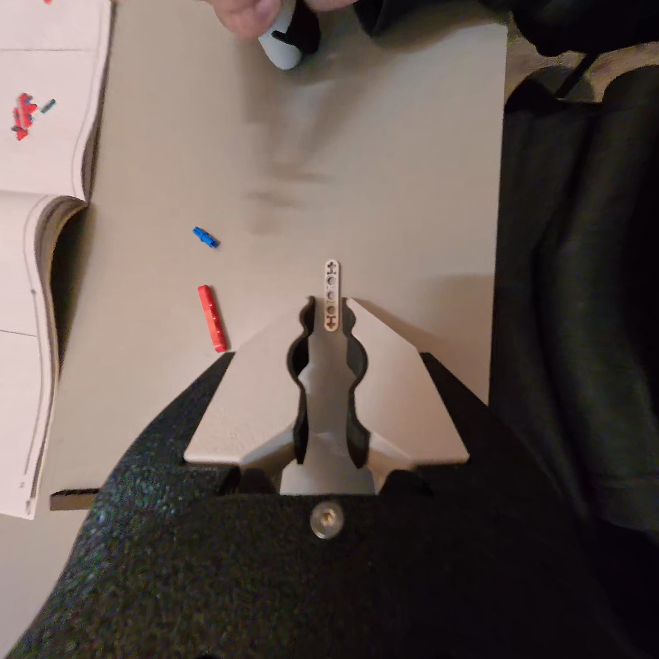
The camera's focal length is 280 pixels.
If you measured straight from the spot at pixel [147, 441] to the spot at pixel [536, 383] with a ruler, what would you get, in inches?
Approximately 8.4 in
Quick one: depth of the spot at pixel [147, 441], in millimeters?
Approximately 67 mm
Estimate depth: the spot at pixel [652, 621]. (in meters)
Approximately 0.153 m
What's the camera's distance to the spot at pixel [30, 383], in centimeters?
Approximately 16.4 cm
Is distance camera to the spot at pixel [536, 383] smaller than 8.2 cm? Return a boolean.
False
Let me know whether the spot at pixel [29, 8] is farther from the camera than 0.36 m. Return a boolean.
False
